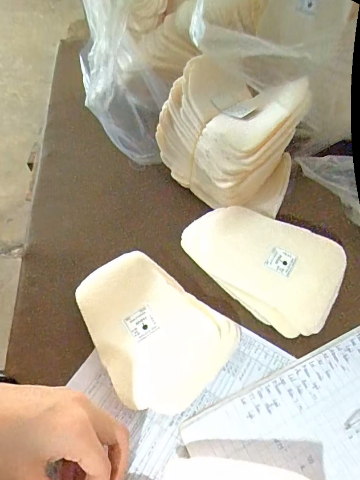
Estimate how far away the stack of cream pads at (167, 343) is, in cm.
33.7
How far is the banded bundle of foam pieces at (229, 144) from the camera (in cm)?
39.3
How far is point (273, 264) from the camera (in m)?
0.355
